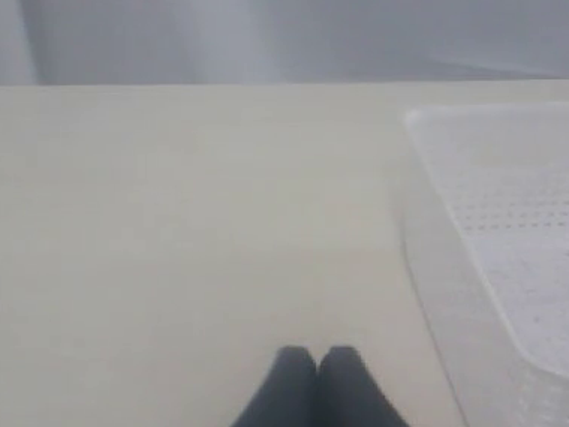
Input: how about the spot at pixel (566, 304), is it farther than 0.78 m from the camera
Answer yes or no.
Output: No
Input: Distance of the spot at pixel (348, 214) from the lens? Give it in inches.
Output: 19.0
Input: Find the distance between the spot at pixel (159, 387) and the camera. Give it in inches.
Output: 14.1
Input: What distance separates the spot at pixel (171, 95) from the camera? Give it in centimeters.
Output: 63.4
